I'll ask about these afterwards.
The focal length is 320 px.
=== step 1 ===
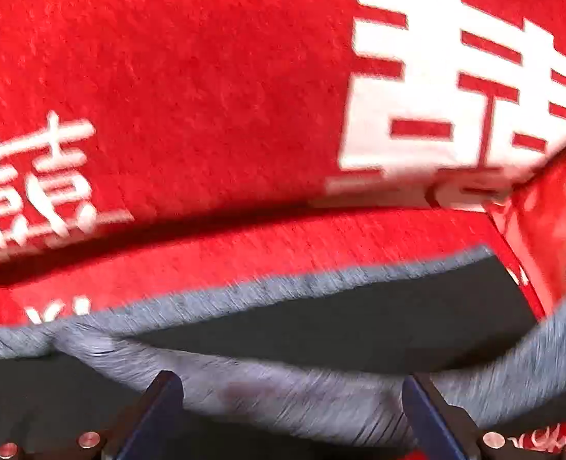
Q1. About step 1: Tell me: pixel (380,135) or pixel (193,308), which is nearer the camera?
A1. Pixel (193,308)

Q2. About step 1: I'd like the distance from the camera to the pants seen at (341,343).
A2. 23.3 centimeters

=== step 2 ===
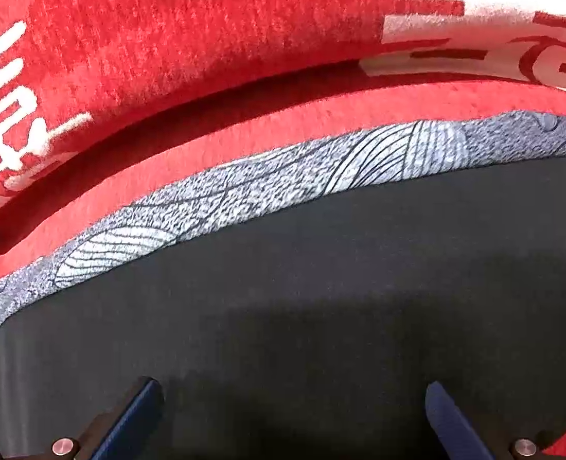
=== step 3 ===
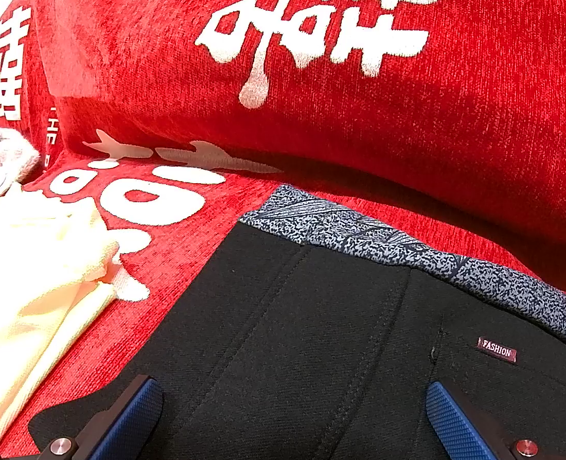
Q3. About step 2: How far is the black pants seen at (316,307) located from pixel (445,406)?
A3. 6.4 centimeters

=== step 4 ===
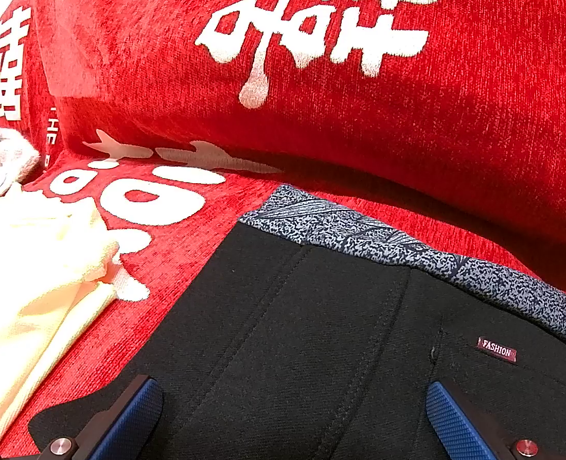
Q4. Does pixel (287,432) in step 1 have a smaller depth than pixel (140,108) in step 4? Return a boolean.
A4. True

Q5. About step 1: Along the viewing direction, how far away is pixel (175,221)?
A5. 29.1 centimeters

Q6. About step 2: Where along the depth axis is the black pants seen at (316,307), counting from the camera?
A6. 12.4 centimeters

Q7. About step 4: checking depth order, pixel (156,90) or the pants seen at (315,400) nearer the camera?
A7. The pants seen at (315,400)

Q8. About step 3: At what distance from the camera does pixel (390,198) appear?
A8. 24.6 centimeters

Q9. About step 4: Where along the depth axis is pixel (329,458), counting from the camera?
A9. 7.8 centimeters

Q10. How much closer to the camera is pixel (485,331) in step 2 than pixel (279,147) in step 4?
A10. 15.8 centimeters

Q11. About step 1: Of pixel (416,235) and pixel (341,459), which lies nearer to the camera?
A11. Pixel (341,459)

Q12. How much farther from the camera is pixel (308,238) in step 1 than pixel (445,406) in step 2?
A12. 23.2 centimeters

